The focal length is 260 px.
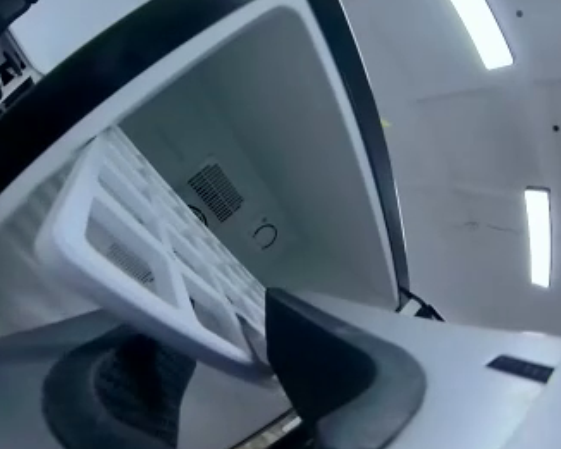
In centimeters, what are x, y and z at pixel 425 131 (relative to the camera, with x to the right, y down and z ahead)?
(200.3, -116.2, 323.4)

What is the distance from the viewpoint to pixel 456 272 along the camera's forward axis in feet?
13.387

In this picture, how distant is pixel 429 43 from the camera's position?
2.188 metres

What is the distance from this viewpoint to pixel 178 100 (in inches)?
10.29

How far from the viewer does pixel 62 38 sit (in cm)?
155.6

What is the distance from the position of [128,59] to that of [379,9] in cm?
329.5

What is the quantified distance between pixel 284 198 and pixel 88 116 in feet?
1.014

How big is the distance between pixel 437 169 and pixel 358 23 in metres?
2.329

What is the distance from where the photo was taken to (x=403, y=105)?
3.160m

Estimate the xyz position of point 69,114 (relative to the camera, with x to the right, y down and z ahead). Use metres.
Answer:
(-0.077, -0.038, 0.070)

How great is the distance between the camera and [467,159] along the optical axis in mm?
3044

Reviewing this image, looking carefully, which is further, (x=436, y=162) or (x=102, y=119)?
(x=436, y=162)

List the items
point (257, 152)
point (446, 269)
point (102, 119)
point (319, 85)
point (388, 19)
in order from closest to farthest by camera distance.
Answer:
point (102, 119), point (319, 85), point (257, 152), point (388, 19), point (446, 269)

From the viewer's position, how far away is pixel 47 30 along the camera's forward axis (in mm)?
1305

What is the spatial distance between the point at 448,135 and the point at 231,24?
376.1 cm

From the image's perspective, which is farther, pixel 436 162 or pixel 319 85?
pixel 436 162

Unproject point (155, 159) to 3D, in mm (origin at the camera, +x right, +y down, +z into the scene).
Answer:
(-152, -77, 285)

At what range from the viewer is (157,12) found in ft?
0.227

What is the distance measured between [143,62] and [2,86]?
2.284 metres

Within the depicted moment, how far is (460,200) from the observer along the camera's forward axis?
371.3cm

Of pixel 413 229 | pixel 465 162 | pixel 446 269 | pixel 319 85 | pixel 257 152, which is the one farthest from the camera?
pixel 413 229

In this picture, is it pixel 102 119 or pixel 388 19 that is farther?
pixel 388 19

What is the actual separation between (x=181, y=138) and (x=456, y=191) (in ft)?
14.265
